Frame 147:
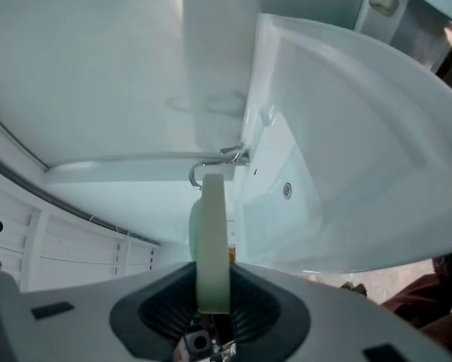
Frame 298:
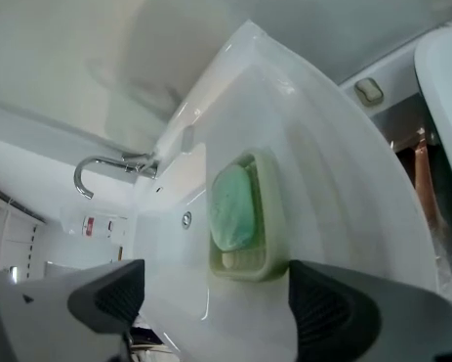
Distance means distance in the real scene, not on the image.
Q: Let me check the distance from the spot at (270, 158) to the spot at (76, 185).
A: 50.3 cm
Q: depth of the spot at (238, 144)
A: 21.2 cm
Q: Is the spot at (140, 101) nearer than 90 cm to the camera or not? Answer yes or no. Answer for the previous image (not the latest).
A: yes
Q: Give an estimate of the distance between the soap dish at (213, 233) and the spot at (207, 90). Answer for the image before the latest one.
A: 60.9 cm
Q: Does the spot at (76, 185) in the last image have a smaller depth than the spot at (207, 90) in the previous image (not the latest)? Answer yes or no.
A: yes
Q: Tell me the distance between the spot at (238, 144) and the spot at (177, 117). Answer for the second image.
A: 24.6 cm
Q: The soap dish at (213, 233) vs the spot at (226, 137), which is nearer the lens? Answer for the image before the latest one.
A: the soap dish at (213, 233)
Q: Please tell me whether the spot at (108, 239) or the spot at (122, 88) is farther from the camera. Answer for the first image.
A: the spot at (108, 239)
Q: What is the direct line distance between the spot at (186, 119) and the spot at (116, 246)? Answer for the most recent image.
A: 167.8 cm
